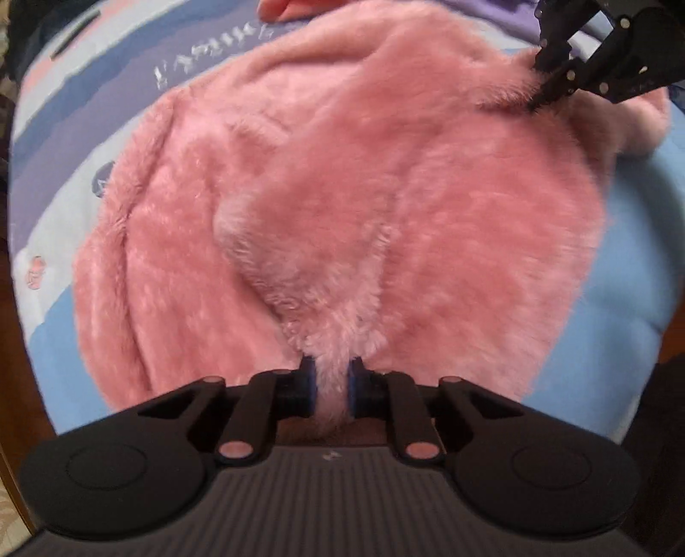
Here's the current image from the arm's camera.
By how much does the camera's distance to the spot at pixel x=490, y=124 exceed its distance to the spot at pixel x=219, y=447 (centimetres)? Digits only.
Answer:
11.1
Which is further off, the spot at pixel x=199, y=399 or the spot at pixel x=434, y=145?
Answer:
spot at pixel x=434, y=145
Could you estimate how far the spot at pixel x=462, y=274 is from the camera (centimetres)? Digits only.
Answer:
15.0
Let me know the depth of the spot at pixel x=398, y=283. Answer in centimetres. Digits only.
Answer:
15.1
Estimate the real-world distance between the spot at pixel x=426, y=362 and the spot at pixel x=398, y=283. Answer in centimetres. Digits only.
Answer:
4.0
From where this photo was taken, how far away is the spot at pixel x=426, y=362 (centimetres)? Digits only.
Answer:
14.2
